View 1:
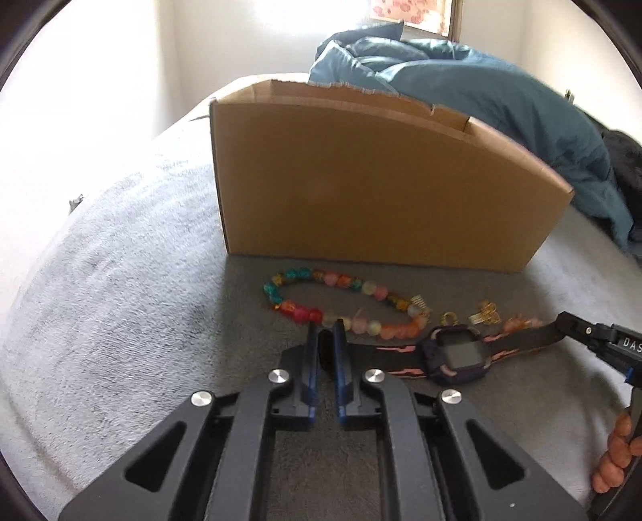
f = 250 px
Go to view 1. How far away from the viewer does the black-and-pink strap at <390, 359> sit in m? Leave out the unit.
0.13
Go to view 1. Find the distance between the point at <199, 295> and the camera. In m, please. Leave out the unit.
0.15
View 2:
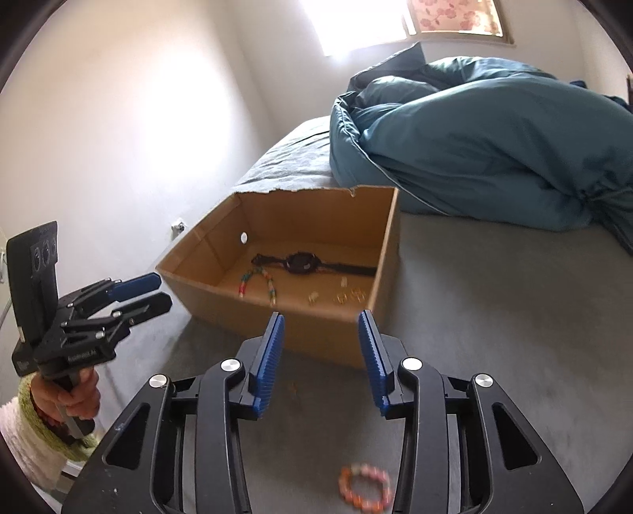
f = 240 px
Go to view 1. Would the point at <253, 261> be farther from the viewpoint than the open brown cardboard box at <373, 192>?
yes
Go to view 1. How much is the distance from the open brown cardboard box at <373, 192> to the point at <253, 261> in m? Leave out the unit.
0.10
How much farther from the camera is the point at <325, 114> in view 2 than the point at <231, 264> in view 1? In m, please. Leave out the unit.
1.51
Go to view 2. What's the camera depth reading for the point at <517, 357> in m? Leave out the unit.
0.19
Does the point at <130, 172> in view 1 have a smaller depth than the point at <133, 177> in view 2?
yes
